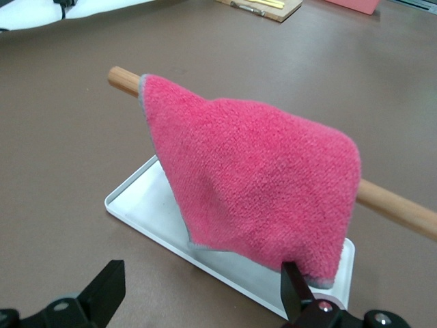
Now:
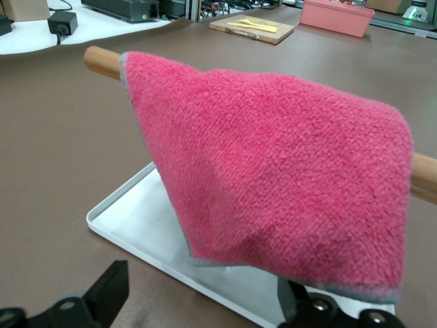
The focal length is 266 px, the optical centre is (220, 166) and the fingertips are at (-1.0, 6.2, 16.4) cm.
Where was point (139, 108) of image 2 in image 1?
[154, 127]
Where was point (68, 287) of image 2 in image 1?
[94, 258]
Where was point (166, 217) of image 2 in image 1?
[171, 203]
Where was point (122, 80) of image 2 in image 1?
[140, 101]
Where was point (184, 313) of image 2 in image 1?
[185, 283]
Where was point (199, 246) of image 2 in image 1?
[198, 235]
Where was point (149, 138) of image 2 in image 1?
[161, 151]
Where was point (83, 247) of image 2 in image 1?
[103, 226]
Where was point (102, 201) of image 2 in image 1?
[117, 187]
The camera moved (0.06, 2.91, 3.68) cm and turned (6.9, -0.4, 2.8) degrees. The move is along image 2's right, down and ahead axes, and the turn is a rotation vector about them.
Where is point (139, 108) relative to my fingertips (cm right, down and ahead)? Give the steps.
Same point in image 1: (154, 127)
Lens distortion: small
Without the rotation = (154, 127) rotated by (-6.9, 0.4, -2.8) degrees = (156, 163)
Parallax in y = 163 − 108 = 55 px
Pixels from centre = 163 − 166 = -3 px
Depth = (focal length × move down − pixels from centre × move ahead) / parallax = (266 × 2.91 − (-3) × 3.68) / 55 = (774.06 − (-11.04)) / 55 = 785.1 / 55 = 14.3 cm
Right of the camera = (x − centre x) × depth / focal length = (139 − 220) × 14.3 / 266 = -4.4 cm
Down from the camera = (y − centre y) × depth / focal length = (108 − 166) × 14.3 / 266 = -3.1 cm
From the fingertips = (right, down, depth) − fingertips = (-4.4, -3.1, 14.3) − (-1.0, 6.2, 16.4) = (-3.4, -9.3, -2.1) cm
Between the fingers? no
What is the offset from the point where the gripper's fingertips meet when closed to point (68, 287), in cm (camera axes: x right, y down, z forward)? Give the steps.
Same point in image 1: (94, 258)
Lens distortion: small
Without the rotation = (94, 258) rotated by (-6.9, 0.4, -2.8) degrees = (95, 302)
Parallax in x = 95 − 68 = 27 px
Pixels from centre = 95 − 220 = -125 px
Depth = (focal length × move right − pixels from centre × move ahead) / parallax = (266 × 0.06 − (-125) × 3.68) / 27 = (15.96 − (-460)) / 27 = 475.96 / 27 = 17.6 cm
Right of the camera ≈ -10.2 cm
Down from the camera ≈ 8.1 cm
From the fingertips = (right, down, depth) − fingertips = (-10.2, 8.1, 17.6) − (-1.0, 6.2, 16.4) = (-9.2, 1.9, 1.2) cm
Between the fingers? no
